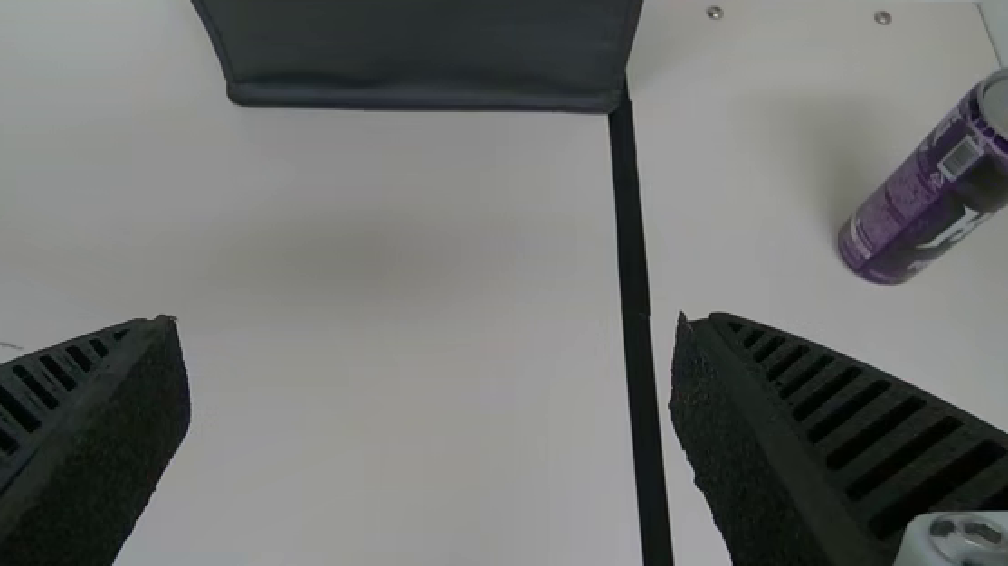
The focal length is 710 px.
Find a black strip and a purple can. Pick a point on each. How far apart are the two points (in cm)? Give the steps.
Black strip: pixel (627, 181), depth: about 51.6 cm
Purple can: pixel (996, 145), depth: about 35.3 cm
Offset in the image plane: about 15.3 cm
Depth offset = 51.6 - 35.3 = 16.3 cm
Total distance = sqrt(offset in the image plane^2 + depth offset^2) = sqrt(15.3^2 + 16.3^2) = 22.4 cm
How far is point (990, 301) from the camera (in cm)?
48.1
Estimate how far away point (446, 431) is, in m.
0.44
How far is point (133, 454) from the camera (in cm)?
9.5
